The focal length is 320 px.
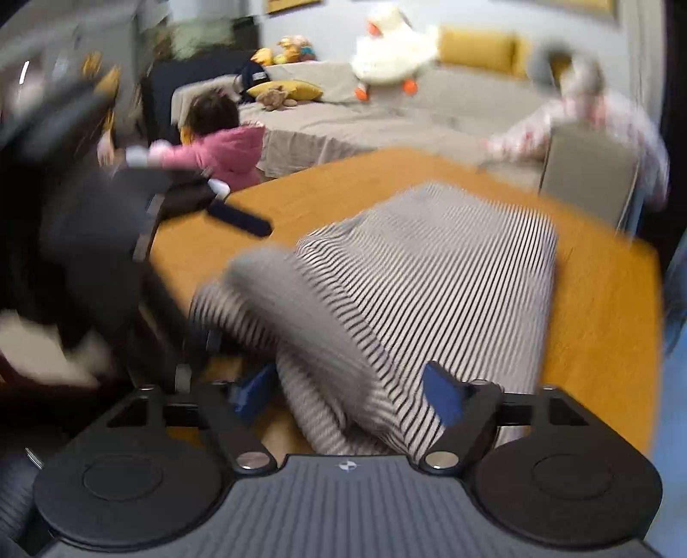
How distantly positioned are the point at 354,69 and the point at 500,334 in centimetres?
176.9

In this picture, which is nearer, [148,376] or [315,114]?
[148,376]

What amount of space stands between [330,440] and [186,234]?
0.950 ft

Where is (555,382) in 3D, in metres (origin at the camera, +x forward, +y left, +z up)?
(0.182, -0.145, -0.064)

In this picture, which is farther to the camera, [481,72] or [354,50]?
[354,50]

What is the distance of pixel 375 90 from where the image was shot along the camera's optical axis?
4.791 feet

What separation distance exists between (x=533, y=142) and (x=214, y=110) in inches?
37.98

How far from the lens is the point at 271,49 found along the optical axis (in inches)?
80.89

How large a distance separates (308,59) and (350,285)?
7.738 feet

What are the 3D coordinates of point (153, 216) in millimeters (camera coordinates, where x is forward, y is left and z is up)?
(162, 116, 44)

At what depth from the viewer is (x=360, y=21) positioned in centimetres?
148.3

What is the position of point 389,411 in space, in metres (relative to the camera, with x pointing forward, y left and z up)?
(0.125, -0.017, -0.050)

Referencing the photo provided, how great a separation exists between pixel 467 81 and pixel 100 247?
1.531 meters

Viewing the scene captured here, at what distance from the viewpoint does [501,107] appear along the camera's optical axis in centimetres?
110.2

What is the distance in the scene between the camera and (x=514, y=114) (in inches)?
42.34

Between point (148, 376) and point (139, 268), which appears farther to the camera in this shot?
point (139, 268)

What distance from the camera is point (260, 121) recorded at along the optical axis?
1.280 meters

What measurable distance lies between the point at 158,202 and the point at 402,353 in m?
0.172

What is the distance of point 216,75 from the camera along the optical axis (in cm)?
187.3

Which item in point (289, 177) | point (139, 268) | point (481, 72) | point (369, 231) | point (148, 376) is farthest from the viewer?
point (481, 72)

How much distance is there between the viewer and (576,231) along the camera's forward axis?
36.1 centimetres

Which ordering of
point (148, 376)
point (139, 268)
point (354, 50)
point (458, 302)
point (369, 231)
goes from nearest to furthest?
1. point (148, 376)
2. point (139, 268)
3. point (458, 302)
4. point (369, 231)
5. point (354, 50)

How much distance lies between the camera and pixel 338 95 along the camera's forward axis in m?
1.642
